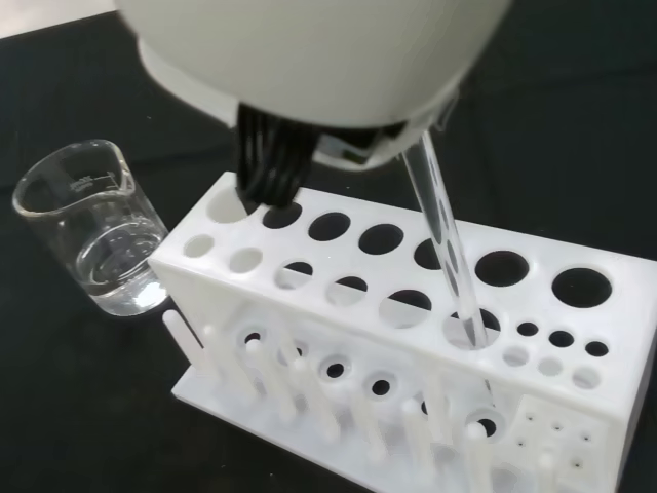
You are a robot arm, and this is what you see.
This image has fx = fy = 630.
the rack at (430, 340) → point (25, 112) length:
57.5 cm
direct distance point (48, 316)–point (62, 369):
5.3 cm
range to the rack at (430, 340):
24.4 cm
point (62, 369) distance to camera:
40.3 cm
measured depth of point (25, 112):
65.9 cm
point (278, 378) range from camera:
31.1 cm
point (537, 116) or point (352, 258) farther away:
point (537, 116)
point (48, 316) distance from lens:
44.0 cm
